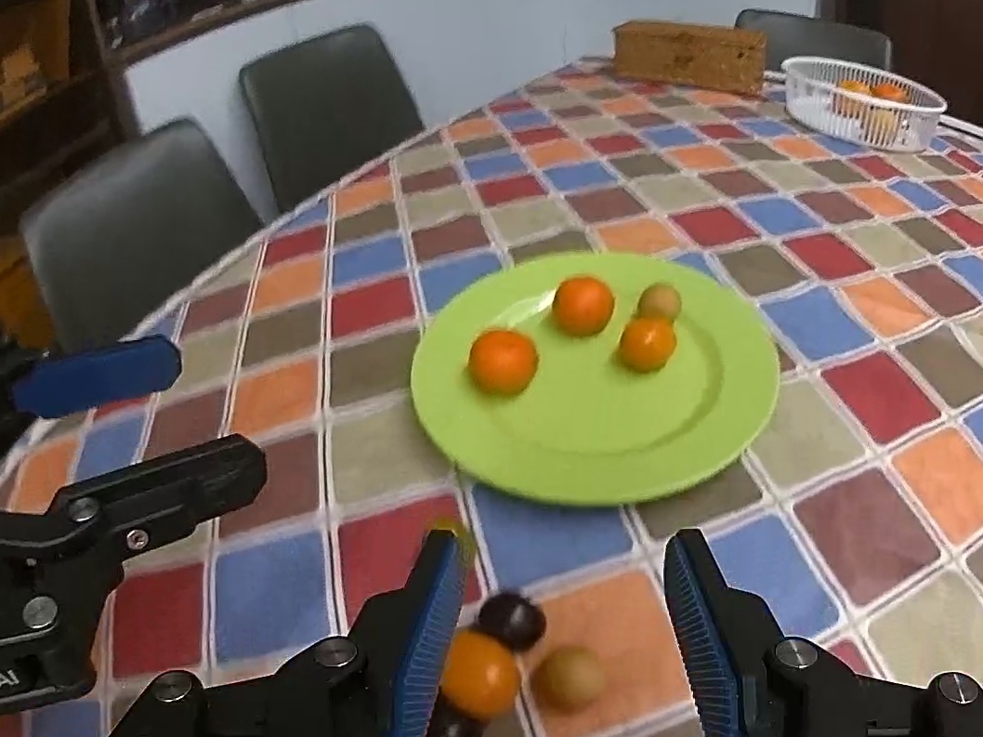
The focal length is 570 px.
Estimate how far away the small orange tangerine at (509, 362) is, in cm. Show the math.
True size ≈ 4.0 cm
Edge pixels: (468, 362), (537, 362)
Apparent size = 537 - 468 = 69 px
Depth = focal length * true size / apparent size = 570 * 4.0 / 69 = 33.0 cm
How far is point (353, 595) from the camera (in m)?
0.256
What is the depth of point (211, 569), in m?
0.264
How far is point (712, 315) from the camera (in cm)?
37.2
